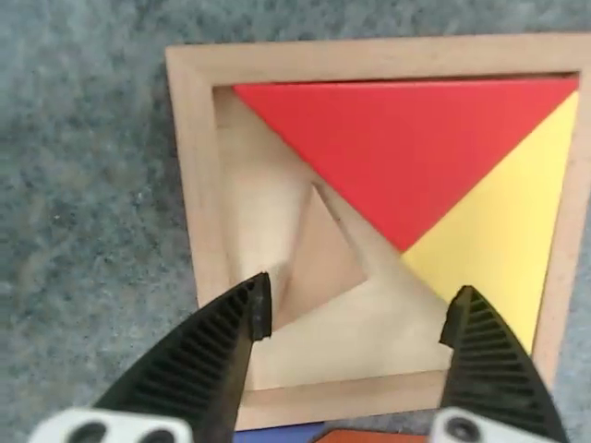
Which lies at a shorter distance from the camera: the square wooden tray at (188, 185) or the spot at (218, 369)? spot at (218, 369)
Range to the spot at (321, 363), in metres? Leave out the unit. 0.15
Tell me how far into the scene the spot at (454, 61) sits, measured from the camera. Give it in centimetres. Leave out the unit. 11
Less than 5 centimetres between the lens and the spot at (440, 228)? Nope
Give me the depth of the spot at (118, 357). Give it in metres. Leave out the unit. 0.14
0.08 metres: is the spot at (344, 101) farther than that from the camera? Yep
